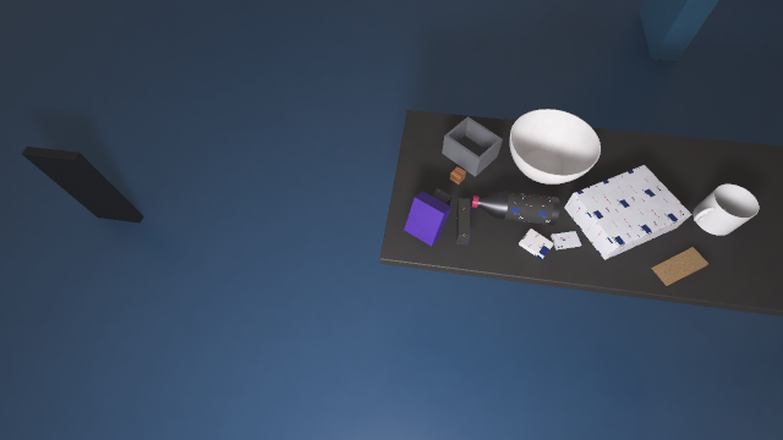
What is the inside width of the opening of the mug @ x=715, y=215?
About 9.4 centimetres

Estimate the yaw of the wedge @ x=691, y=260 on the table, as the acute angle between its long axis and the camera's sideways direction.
About 24°

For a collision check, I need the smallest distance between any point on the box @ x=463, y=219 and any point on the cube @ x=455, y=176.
About 7.3 centimetres

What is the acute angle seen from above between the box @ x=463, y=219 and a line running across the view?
About 85°

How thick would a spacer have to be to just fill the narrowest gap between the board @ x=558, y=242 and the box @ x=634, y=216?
About 2.1 centimetres

